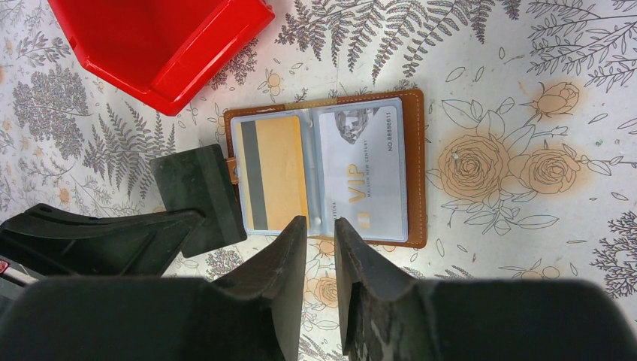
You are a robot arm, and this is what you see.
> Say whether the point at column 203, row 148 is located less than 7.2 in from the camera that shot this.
nope
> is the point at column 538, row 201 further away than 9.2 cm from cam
yep
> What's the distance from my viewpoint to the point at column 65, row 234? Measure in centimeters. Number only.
22
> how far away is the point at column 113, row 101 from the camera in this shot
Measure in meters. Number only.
0.33
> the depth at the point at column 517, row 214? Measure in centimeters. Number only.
19
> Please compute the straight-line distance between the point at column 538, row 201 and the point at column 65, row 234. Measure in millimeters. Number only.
304
